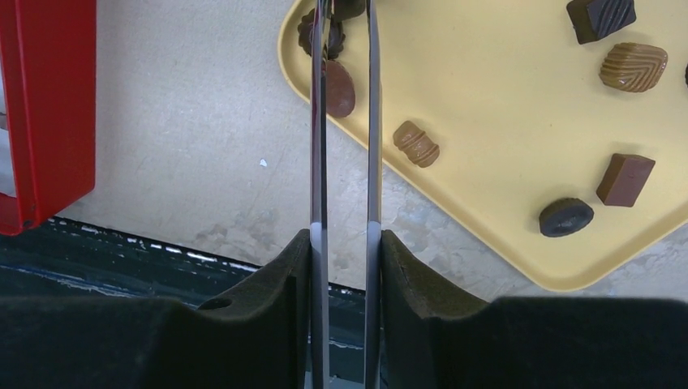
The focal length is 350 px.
[request] Longest visible extent of the chocolate at (629, 169) in centimetres?
[reply] approx. 3.7 centimeters
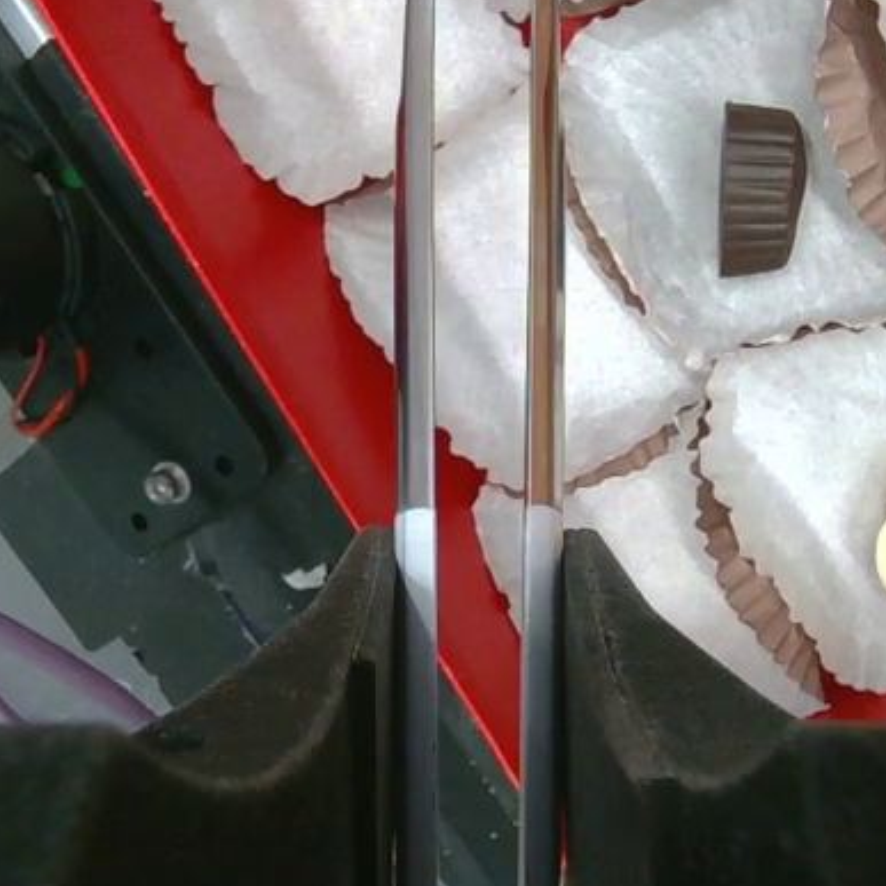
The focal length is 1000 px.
[request] Longest visible extent of the dark chocolate at (763, 156) in centimetres?
[reply] approx. 3.3 centimeters
